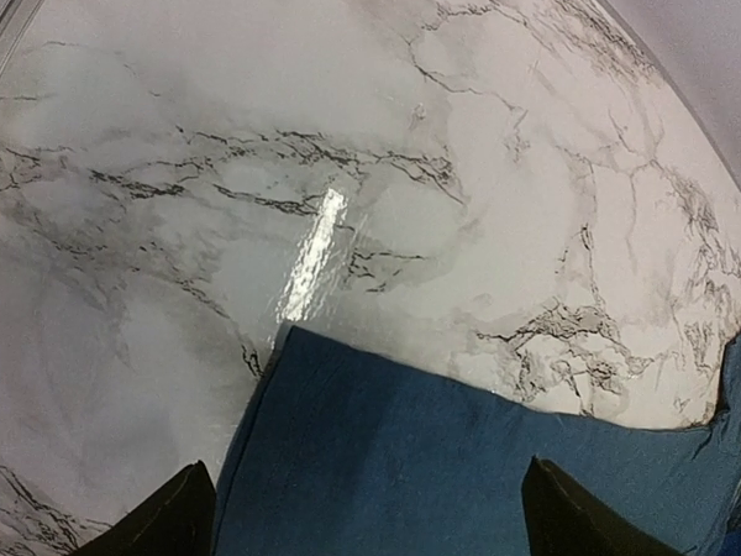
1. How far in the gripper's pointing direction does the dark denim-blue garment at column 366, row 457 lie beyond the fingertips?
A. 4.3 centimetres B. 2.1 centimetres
A
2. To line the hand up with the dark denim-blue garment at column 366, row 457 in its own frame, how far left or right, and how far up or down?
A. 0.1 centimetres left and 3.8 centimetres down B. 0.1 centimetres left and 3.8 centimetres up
A
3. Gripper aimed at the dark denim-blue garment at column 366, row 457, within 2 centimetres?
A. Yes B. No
B
